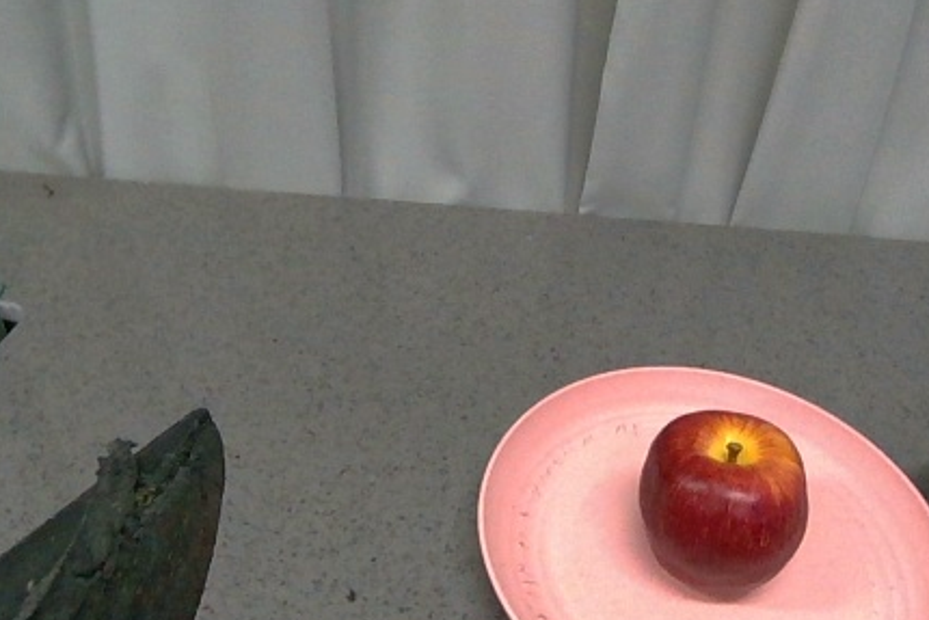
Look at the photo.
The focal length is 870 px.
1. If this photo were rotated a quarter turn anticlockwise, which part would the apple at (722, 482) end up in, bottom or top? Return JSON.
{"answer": "top"}
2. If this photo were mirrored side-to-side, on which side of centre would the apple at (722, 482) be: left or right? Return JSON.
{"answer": "left"}
